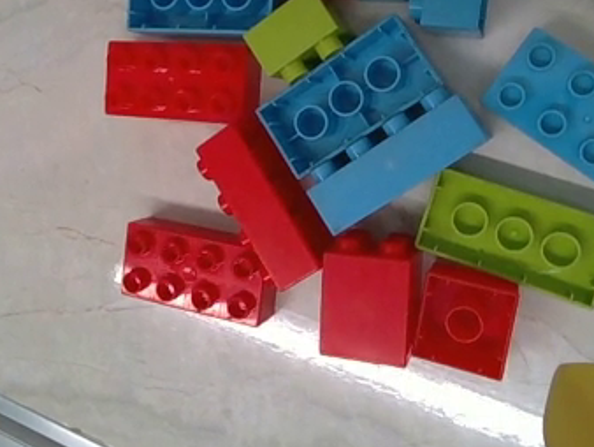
Prompt: Would a robot be mistaken if it reported that the light blue lego @ x=440, y=138 appears right of the blue brick @ x=584, y=113 in the camera image?
Response: Yes

Prompt: If I flick the light blue lego @ x=440, y=138 sideways toward whichever left-or-right border of the image is closest, does it go right or left?
Response: Right

